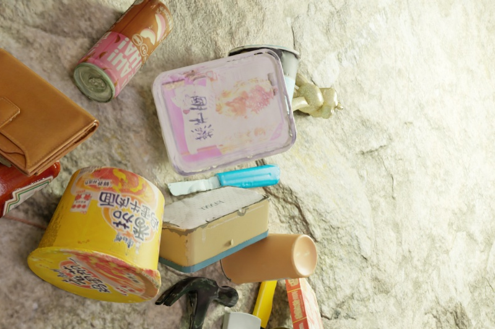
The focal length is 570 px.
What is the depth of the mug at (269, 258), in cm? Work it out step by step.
Edges: (220, 261), (317, 251)
Physical size across the line of sight ≈ 13.7 cm
Apparent size = √((317 - 220)² + (261 - 251)²) = 98 px
Distance = focal length · physical size / apparent size = 570 · 13.7 / 98 = 79.7 cm
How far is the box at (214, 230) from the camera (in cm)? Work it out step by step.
Edges: (160, 244), (269, 208)
Physical size across the line of sight ≈ 14.9 cm
Apparent size = √((269 - 160)² + (244 - 208)²) = 115 px
Distance = focal length · physical size / apparent size = 570 · 14.9 / 115 = 73.9 cm
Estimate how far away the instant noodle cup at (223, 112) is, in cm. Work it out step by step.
Edges: (161, 129), (291, 98)
Physical size across the line of sight ≈ 17.8 cm
Apparent size = √((291 - 161)² + (129 - 98)²) = 134 px
Distance = focal length · physical size / apparent size = 570 · 17.8 / 134 = 75.7 cm
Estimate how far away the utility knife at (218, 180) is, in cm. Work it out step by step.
Edges: (167, 188), (280, 173)
Physical size across the line of sight ≈ 16.6 cm
Apparent size = √((280 - 167)² + (188 - 173)²) = 114 px
Distance = focal length · physical size / apparent size = 570 · 16.6 / 114 = 83.0 cm
